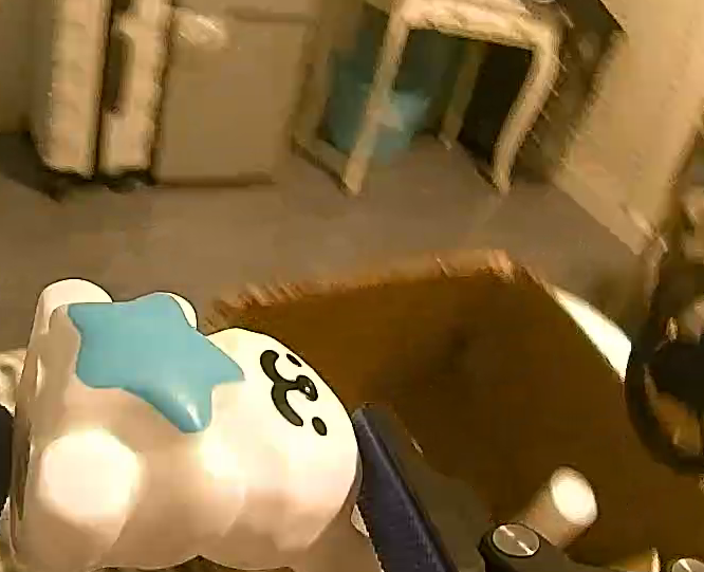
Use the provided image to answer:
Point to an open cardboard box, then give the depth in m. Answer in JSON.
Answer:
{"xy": [501, 369], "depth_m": 0.425}

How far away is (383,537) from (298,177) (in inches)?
75.93

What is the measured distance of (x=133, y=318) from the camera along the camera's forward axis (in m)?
0.10

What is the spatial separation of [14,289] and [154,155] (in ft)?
1.86

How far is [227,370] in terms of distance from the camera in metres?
0.10

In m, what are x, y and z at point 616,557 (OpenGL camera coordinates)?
(0.172, -0.163, -0.354)

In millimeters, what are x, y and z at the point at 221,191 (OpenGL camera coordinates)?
(-364, 264, -1793)

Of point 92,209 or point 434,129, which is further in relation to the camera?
point 434,129

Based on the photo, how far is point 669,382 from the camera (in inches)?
6.67

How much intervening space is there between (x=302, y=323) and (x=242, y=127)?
1485mm

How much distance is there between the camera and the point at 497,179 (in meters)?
2.37

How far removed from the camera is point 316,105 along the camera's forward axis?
2.13 m

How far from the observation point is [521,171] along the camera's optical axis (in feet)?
8.10

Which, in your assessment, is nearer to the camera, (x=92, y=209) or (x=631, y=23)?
(x=92, y=209)

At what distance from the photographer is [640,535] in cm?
34.2

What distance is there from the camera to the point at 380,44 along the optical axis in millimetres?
1853

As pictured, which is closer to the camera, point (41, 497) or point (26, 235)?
point (41, 497)

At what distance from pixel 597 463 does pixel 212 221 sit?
1425 mm
